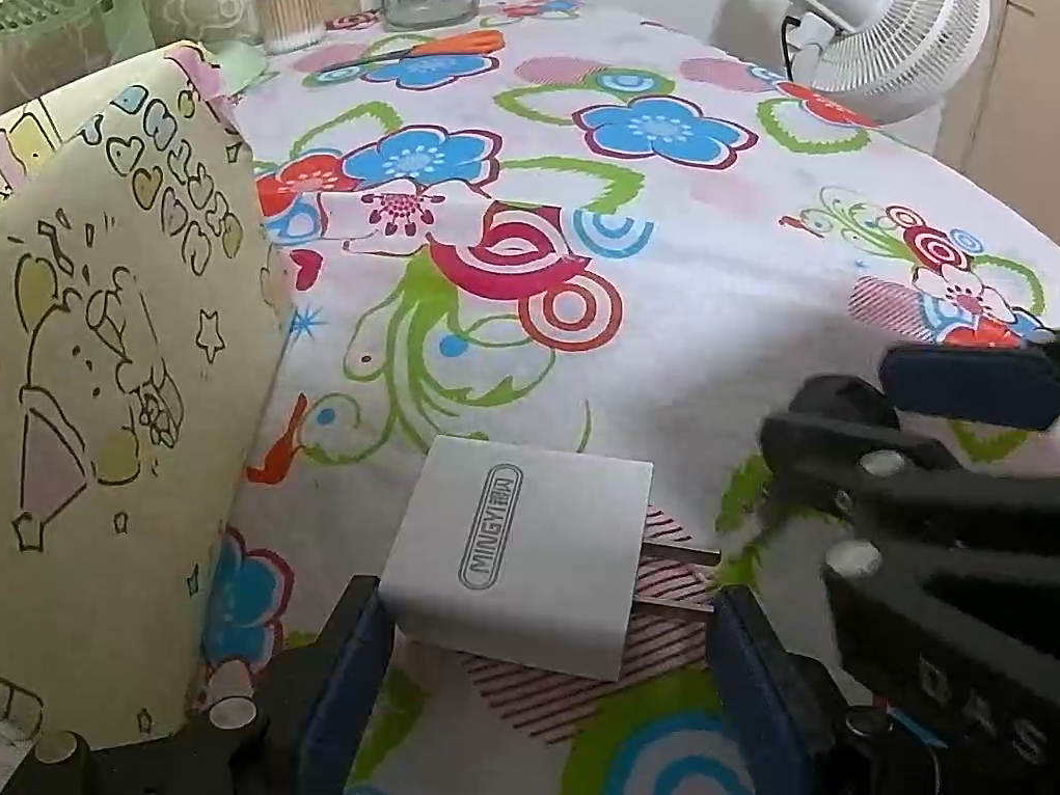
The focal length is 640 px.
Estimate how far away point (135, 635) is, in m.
0.10
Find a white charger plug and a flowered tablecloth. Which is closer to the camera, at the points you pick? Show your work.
White charger plug: at (524, 553), depth ≈ 11.1 cm
Flowered tablecloth: at (644, 200), depth ≈ 22.6 cm
Comparison: 11.1 < 22.6
Closer: white charger plug
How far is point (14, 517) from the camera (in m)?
0.07
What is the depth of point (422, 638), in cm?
11.5
